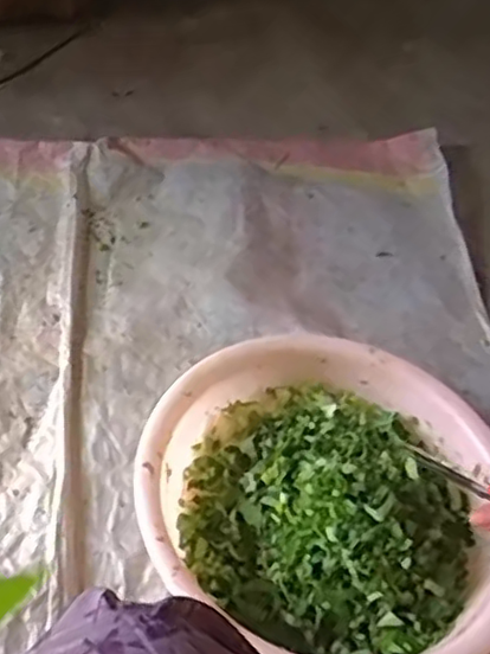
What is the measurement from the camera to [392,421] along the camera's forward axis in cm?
84.5

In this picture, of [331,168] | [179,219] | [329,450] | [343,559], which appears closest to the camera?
[343,559]

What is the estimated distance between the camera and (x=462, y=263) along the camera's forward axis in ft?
3.691

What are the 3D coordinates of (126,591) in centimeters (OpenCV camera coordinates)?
(-12.5, 27.3, 76.6)

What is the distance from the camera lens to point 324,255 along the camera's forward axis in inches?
43.14

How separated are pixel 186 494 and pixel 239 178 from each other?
53.9 centimetres

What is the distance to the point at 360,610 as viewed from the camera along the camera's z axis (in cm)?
71.3

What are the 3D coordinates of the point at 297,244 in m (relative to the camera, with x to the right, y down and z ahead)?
(0.074, -0.122, 1.096)

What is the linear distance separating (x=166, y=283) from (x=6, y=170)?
1.141 feet

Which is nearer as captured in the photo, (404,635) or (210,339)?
(404,635)

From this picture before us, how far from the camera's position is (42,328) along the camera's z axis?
0.947 metres

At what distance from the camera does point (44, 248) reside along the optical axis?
3.368ft

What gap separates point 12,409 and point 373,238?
582mm

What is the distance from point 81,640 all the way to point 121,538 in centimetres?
50.6

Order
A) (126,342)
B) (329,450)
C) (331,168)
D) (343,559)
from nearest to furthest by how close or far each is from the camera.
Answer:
(343,559) → (329,450) → (126,342) → (331,168)

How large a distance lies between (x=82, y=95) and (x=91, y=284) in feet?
1.467

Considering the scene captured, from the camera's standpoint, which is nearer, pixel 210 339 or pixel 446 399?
pixel 446 399

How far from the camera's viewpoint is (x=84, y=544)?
0.783 metres

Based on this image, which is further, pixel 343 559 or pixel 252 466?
pixel 252 466

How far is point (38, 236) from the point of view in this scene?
40.58 inches

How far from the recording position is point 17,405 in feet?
2.874

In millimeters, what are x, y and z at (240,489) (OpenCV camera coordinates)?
(-7, 167, 778)

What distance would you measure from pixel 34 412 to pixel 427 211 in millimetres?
666
